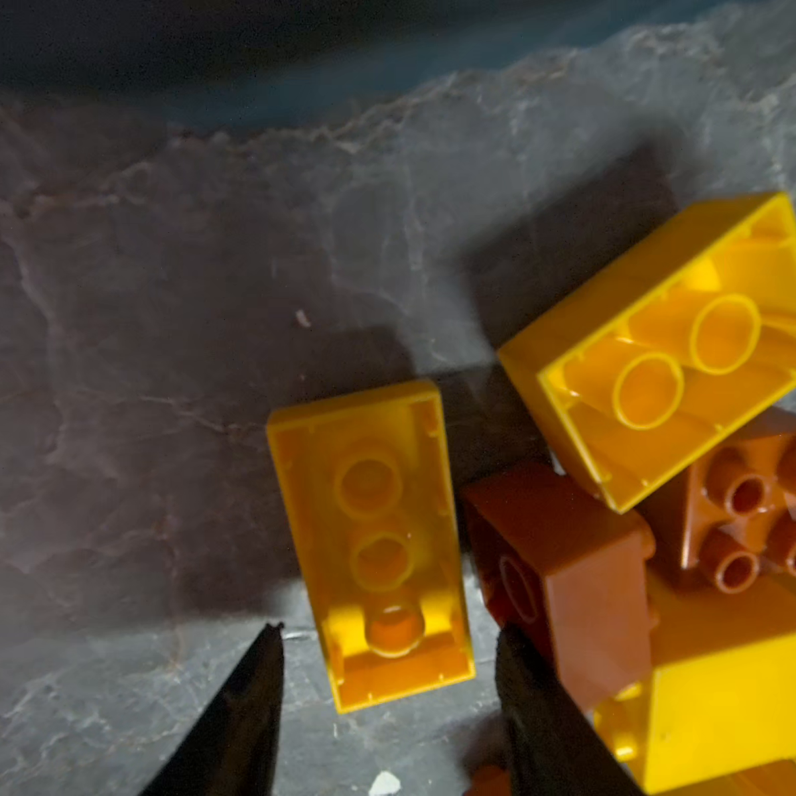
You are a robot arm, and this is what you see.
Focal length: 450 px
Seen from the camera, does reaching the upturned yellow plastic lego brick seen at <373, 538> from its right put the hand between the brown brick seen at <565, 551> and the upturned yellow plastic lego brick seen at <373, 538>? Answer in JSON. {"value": "yes"}
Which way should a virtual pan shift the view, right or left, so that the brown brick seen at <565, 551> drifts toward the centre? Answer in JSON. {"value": "right"}
